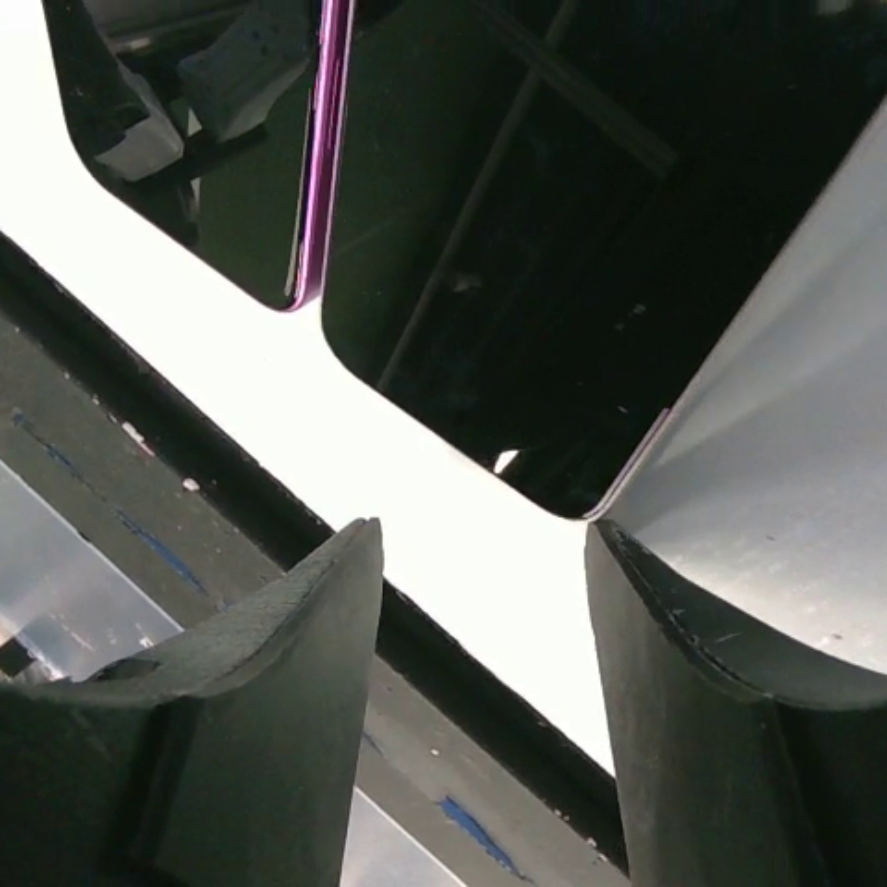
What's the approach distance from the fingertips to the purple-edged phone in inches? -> 1.4 inches
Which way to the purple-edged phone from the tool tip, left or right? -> left
